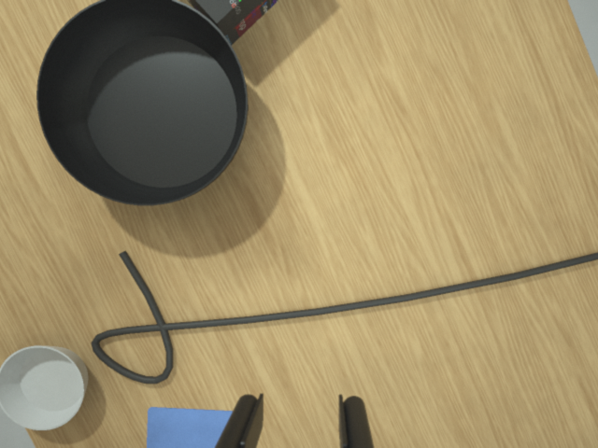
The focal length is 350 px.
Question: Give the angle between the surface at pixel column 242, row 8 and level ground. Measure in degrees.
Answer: 90

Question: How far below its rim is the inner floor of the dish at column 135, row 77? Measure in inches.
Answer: 1.2

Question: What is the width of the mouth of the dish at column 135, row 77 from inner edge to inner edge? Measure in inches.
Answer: 5.6

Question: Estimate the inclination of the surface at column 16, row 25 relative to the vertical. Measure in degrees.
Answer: 90

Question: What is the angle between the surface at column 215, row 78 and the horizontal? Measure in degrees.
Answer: 0

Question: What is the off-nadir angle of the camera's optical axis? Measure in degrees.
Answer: 4

